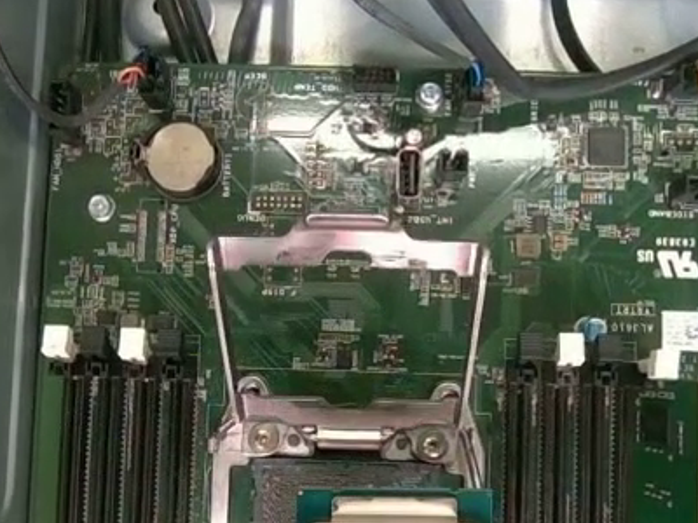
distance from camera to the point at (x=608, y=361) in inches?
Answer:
6.9 in
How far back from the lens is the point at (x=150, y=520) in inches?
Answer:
7.4 in
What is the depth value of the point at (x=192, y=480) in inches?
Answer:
7.5 in
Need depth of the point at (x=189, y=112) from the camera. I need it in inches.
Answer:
8.2 in
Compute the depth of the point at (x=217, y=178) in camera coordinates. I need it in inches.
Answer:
8.0 in
